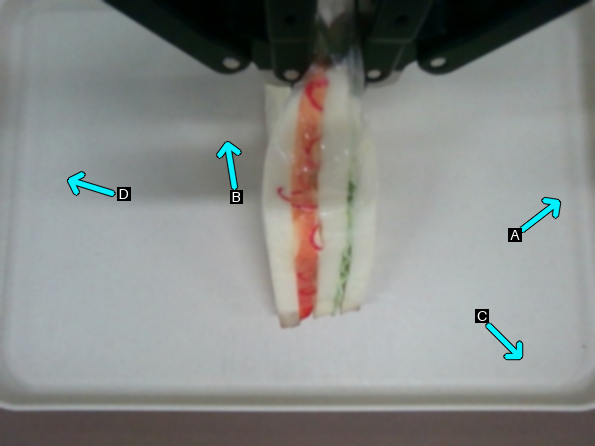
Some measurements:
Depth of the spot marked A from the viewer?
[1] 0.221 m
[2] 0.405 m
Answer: 1
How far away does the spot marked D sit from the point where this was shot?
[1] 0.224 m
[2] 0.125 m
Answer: 1
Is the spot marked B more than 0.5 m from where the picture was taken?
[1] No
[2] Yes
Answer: 1
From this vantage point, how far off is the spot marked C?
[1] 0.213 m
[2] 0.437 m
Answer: 1
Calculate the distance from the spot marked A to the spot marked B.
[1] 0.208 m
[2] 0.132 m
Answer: 1
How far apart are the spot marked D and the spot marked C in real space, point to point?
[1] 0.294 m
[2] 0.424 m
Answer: 1
